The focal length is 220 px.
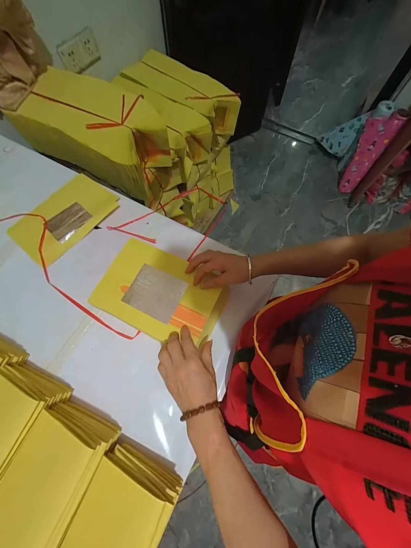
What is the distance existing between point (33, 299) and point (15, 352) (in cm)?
15.2

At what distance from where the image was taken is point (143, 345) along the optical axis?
1.525ft

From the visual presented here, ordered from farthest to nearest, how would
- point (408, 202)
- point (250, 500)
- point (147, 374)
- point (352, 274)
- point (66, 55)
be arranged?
1. point (408, 202)
2. point (66, 55)
3. point (147, 374)
4. point (250, 500)
5. point (352, 274)

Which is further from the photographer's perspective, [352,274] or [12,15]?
[12,15]

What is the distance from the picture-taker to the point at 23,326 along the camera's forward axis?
523 millimetres

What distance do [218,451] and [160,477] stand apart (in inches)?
5.45

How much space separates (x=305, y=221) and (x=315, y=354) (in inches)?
64.98

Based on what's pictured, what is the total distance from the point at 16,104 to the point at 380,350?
104.9cm

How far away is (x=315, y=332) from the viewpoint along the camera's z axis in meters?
0.23

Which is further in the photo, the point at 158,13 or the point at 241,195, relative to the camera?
the point at 241,195

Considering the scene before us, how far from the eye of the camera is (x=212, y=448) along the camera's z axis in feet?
0.94

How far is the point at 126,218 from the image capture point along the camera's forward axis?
57.1cm

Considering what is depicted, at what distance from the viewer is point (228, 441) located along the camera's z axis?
295 mm

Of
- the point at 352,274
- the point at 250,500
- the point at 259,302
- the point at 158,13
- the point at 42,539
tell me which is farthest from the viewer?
the point at 158,13

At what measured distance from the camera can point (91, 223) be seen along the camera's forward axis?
55.9cm

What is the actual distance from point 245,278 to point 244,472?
0.906ft

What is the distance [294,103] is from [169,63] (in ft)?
5.84

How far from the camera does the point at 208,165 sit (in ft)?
3.73

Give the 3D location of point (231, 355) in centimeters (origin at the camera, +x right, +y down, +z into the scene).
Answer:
(5.4, 16.3, 45.3)

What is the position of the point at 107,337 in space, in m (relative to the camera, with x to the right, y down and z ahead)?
(-0.203, 0.131, 0.469)

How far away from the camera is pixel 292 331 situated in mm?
288

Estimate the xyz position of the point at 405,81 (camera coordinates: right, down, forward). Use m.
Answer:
(1.258, -1.212, 1.363)

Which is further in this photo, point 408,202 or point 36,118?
point 408,202
